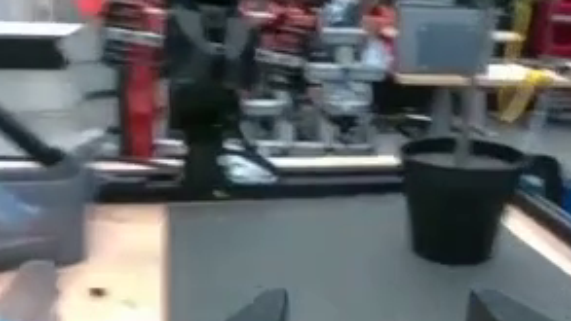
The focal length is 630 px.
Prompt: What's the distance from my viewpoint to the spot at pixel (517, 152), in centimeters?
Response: Roughly 61.3 cm

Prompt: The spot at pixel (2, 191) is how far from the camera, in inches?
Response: Roughly 22.1 in

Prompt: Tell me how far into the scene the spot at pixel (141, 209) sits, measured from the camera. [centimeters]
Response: Roughly 74.3 cm

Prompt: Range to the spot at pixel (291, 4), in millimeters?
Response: Roughly 2431 mm

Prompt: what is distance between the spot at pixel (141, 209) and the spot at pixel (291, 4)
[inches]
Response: Roughly 71.5 in

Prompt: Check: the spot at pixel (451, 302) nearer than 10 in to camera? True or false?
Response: False

